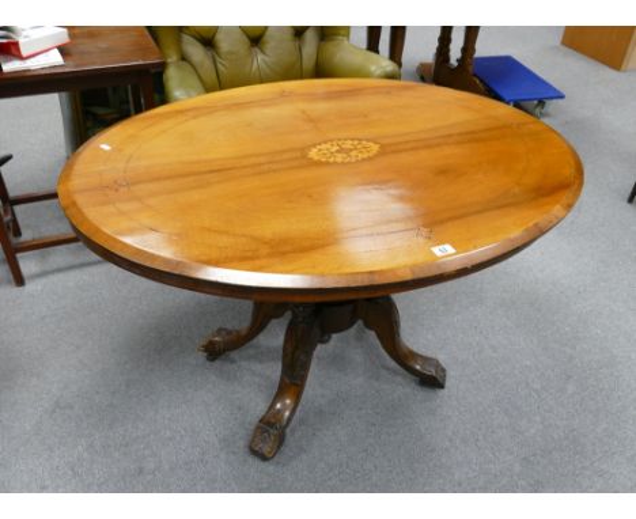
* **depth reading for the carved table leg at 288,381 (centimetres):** 213
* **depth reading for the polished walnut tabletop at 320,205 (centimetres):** 173
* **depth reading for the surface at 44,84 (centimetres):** 231
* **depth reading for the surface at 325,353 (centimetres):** 238
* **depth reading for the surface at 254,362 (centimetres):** 235
